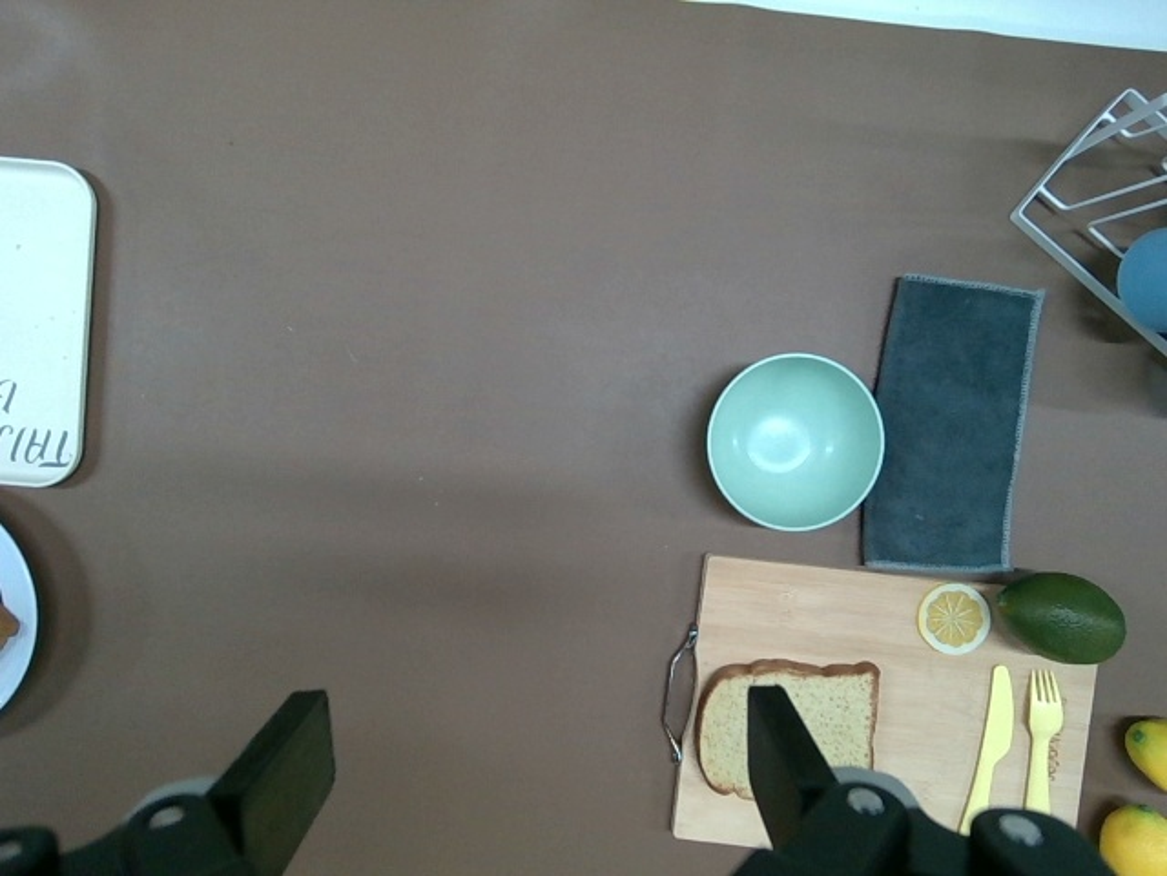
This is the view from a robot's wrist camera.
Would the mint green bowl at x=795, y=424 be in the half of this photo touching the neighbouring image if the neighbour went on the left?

No

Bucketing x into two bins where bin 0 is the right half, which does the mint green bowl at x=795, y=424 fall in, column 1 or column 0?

Column 0

